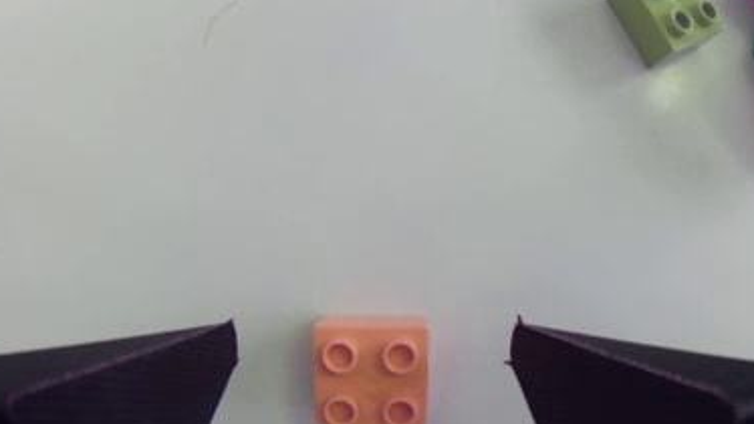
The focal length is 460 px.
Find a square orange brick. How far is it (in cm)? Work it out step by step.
Location: (371, 374)
Edge pixels: (313, 373), (428, 373)
Span in pixels = 428 - 313 = 115 px
Actual span ≈ 3.1 cm
Depth = focal length × actual span / span in pixels = 460 × 3.1 / 115 = 12.4 cm
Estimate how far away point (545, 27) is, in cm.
14.1
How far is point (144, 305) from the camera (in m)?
0.14
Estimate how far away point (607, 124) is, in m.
0.14
